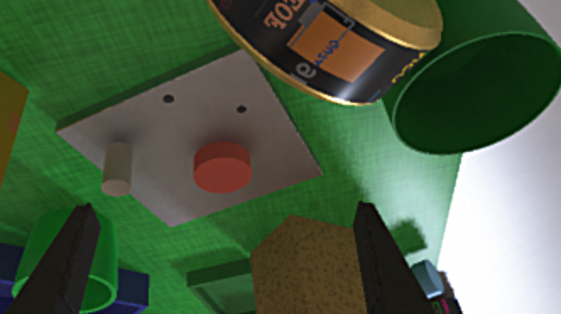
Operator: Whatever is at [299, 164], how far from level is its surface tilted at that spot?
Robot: 0 deg
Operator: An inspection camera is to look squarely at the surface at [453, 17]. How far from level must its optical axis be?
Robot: 1 deg
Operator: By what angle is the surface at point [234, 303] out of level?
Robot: 0 deg
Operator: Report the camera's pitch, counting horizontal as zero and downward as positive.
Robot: 39 deg
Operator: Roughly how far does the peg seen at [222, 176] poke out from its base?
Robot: 12 mm
